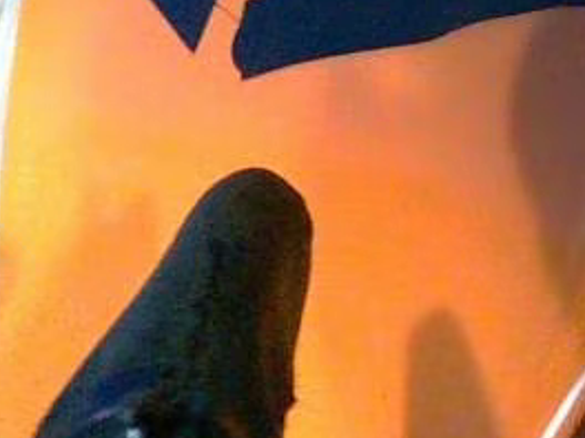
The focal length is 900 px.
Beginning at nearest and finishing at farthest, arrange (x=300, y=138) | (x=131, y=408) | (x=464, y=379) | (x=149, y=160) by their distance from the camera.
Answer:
(x=131, y=408)
(x=464, y=379)
(x=300, y=138)
(x=149, y=160)

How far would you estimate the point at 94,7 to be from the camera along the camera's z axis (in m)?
0.252

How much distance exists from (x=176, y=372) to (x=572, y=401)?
0.048 m

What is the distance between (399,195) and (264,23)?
58 mm

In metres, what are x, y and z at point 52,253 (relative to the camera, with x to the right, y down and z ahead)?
(-0.064, 0.009, 0.254)

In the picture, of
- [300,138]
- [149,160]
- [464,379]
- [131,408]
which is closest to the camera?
[131,408]

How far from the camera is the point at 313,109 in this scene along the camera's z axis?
6.11 inches

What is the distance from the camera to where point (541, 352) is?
101 mm

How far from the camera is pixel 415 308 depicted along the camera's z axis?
12.5 cm

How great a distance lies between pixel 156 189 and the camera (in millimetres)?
208

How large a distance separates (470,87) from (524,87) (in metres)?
0.012

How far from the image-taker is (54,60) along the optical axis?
27.2 cm

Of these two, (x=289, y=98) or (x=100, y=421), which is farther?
(x=289, y=98)

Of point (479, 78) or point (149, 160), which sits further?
point (149, 160)

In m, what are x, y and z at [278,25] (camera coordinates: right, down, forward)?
(-0.003, -0.037, 0.169)

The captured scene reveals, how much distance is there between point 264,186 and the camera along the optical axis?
0.305 ft

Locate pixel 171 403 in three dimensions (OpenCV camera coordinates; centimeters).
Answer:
(-0.8, 1.3, 6.6)

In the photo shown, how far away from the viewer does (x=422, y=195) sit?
0.127 m

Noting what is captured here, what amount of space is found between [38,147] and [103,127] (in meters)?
0.042

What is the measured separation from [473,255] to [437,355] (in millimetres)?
14

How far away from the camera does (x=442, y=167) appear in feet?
0.406

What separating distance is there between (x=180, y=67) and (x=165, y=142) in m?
0.017
